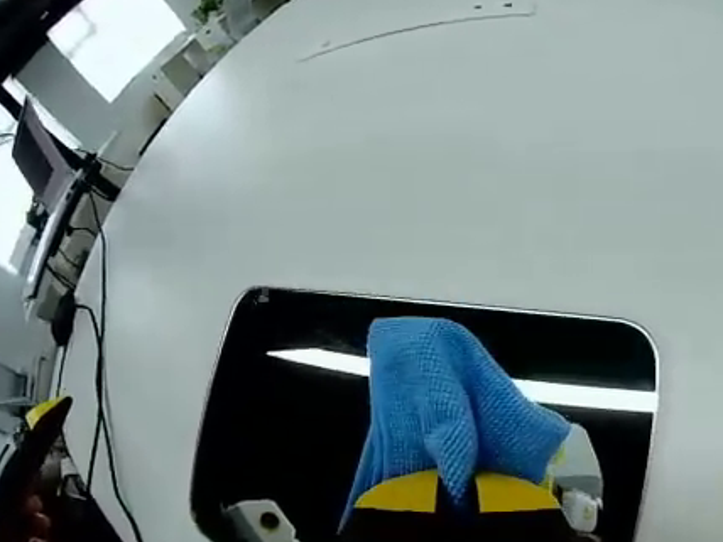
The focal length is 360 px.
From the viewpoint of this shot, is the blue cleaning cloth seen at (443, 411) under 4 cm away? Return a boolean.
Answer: false
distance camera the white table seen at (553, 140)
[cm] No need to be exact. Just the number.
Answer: 17
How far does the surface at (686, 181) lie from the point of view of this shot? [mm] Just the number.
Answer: 124
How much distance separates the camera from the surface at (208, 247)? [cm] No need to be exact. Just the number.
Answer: 28
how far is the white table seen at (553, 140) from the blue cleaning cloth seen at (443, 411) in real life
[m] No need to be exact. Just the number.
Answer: 0.16
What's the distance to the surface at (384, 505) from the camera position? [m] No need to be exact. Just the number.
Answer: 0.08
